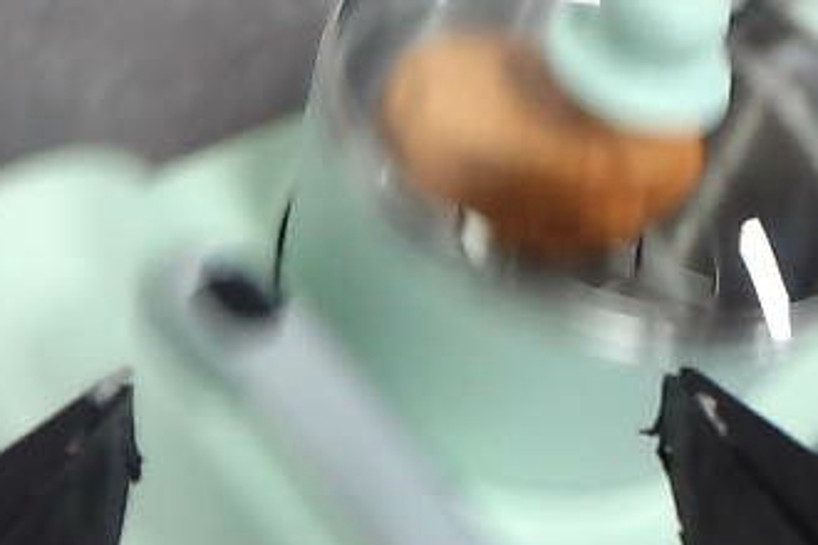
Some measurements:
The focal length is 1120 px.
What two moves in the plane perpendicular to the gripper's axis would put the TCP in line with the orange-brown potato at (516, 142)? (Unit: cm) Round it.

3 cm right and 4 cm down

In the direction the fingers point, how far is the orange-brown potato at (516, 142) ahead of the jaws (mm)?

178 mm

